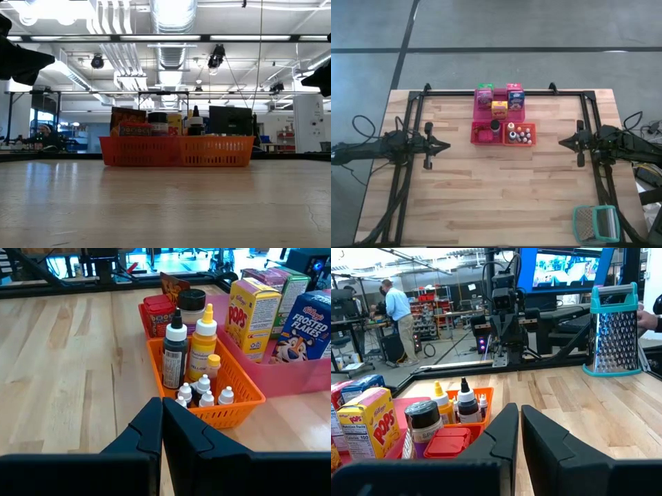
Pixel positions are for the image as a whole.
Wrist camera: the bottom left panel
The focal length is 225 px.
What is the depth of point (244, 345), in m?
0.360
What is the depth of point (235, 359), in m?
0.311
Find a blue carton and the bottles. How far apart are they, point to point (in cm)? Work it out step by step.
Blue carton: at (314, 320), depth: about 28.6 cm
Bottles: at (174, 351), depth: about 30.2 cm
Difference across the image: about 18.3 cm
Depth difference = 30.2 - 28.6 = 1.6 cm
Total distance = sqrt(difference across the image^2 + depth difference^2) = sqrt(18.3^2 + 1.6^2) = 18.4 cm
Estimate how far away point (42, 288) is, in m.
0.686
